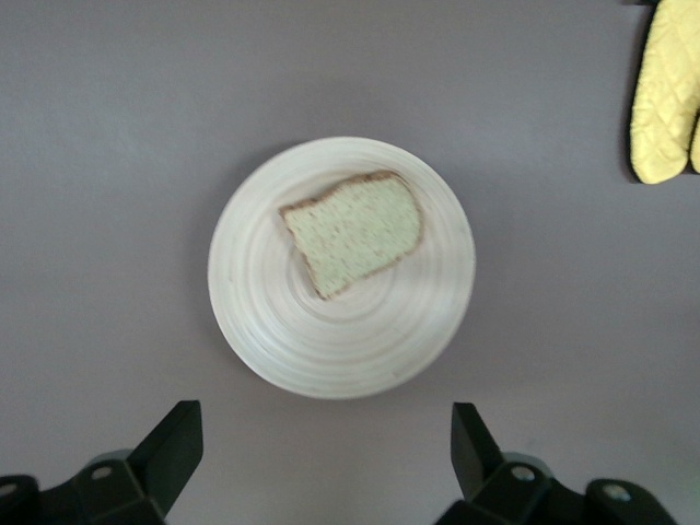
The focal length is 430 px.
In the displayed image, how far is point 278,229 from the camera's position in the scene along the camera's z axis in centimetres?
46.9

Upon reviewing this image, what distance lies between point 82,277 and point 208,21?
29.7 centimetres

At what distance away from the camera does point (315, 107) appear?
467 mm

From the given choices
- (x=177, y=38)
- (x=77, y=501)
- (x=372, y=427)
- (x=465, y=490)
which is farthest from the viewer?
(x=372, y=427)

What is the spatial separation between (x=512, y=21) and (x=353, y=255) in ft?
1.090

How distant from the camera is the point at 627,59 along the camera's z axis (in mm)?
537

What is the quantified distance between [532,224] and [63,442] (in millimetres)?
635

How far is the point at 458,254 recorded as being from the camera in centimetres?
50.8

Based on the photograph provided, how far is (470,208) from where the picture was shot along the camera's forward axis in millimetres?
539

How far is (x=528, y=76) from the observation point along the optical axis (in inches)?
20.16

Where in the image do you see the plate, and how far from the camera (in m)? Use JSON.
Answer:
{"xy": [328, 350], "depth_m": 0.515}

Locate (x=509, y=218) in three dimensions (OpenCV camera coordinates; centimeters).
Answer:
(20.4, -6.4, 55.3)

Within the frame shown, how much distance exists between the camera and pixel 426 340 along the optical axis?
0.527 meters

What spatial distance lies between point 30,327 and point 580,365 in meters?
0.720

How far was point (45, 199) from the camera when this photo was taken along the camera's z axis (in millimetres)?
426

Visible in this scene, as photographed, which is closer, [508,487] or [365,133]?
[508,487]

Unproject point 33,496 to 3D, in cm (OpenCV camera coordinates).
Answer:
(-7.5, 5.4, 9.9)

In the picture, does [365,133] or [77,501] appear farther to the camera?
[365,133]
